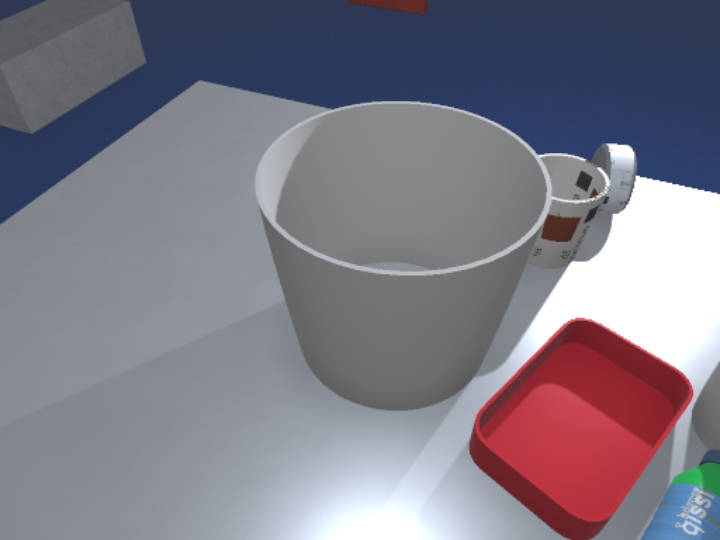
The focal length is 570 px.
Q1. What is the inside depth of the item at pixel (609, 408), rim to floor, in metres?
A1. 0.035

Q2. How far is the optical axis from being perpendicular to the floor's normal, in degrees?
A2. 45

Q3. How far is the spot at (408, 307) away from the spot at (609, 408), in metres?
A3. 0.252

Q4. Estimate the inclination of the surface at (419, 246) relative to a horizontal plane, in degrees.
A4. 83

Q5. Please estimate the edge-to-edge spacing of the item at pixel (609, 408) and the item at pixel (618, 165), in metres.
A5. 0.196

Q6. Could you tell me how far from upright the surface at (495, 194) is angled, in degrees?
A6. 6

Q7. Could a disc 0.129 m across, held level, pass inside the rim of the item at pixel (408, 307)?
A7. Yes.

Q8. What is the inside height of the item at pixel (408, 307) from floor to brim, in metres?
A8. 0.189

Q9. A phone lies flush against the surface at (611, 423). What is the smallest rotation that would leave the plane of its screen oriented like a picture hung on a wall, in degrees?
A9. 90

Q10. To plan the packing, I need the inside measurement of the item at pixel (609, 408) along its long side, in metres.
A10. 0.177

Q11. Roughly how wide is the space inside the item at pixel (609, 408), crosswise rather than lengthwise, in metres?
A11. 0.116

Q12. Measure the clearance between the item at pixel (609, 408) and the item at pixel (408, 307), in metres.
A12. 0.030

